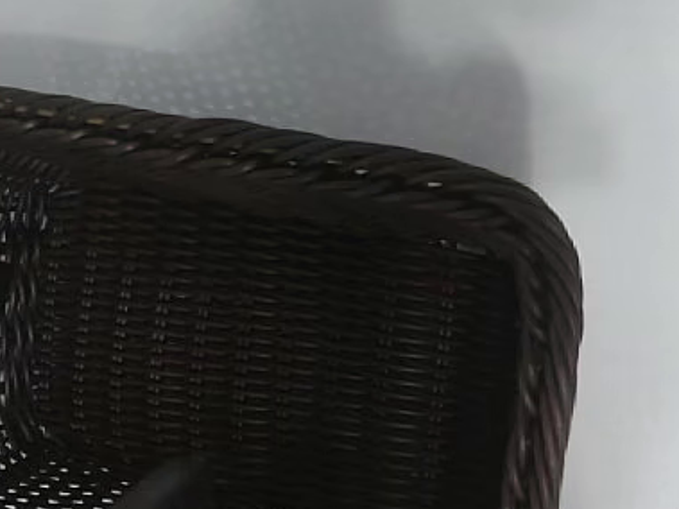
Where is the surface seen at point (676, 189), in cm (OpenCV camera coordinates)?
(11.4, -2.2, 30.6)

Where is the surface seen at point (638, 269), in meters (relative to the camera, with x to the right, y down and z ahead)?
(0.103, 0.005, 0.312)

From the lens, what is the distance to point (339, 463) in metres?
0.36

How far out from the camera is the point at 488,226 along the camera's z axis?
236 millimetres

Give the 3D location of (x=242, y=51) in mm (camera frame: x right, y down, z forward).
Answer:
(-36, -78, 366)

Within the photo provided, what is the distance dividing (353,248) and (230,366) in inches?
2.84

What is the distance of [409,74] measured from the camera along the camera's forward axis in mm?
341

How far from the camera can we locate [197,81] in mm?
373

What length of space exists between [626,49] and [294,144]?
13.2 cm

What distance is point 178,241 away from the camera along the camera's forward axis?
38.1 centimetres

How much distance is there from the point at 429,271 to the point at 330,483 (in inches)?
3.65

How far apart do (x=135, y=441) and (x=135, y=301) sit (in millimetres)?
59

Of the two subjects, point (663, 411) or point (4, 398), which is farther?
point (4, 398)

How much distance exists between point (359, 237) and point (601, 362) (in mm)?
102

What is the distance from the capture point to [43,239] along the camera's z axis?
1.321 feet

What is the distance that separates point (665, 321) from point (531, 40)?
0.358 feet

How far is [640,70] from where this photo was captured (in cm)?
31.0

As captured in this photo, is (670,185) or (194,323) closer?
(670,185)

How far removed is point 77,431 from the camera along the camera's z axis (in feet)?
1.33

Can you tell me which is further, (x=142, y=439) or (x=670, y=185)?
(x=142, y=439)

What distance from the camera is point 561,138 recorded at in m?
0.32
